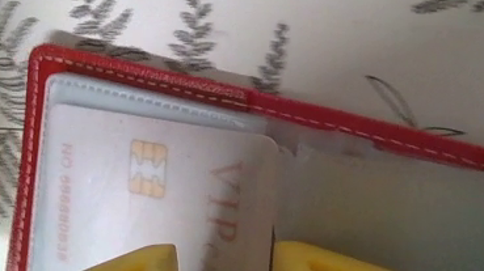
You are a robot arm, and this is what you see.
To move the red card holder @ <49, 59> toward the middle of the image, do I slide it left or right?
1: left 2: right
2

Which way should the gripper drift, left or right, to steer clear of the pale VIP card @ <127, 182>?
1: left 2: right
2

